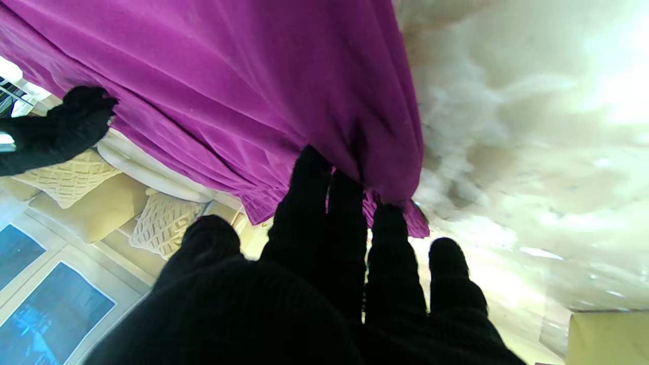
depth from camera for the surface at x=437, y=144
Looks like 115mm.
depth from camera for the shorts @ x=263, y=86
Looks like 103mm.
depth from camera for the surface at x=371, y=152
Looks like 107mm.
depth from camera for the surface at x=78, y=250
Looks like 677mm.
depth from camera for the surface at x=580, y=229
Looks like 117mm.
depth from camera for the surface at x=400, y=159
Looks like 105mm.
